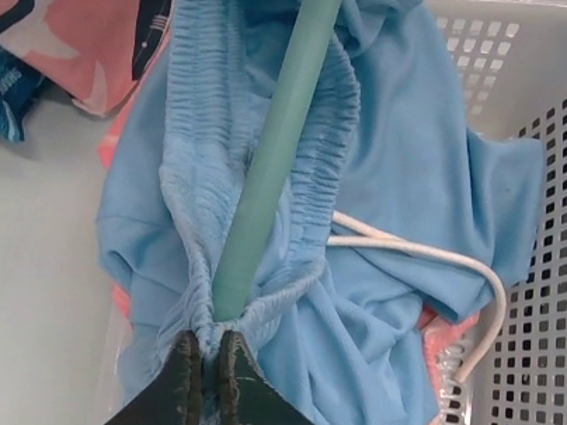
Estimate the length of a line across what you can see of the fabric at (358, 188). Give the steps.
Real size: about 25.4 cm
Edges: (121, 140), (534, 225)
Size in pixels = sqrt((534 - 121)^2 + (225 - 140)^2) = 422 px
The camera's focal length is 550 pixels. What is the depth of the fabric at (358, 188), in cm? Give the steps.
Depth = focal length * real size / size in pixels = 550 * 25.4 / 422 = 33.1 cm
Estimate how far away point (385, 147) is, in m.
0.332
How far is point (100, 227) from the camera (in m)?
0.303
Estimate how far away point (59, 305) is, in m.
0.432
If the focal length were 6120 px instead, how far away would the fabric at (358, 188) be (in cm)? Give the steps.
Depth = focal length * real size / size in pixels = 6120 * 25.4 / 422 = 368.4 cm
